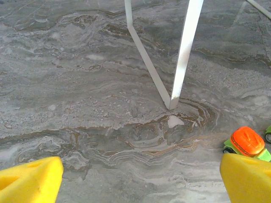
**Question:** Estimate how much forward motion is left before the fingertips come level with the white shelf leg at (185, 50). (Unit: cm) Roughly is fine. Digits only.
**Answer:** 9

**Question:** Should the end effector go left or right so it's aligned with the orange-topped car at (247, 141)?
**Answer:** right

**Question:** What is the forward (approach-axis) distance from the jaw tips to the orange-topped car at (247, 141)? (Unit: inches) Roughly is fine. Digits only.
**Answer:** 3

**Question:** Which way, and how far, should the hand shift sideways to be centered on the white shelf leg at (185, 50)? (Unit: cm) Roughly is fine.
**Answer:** right by 4

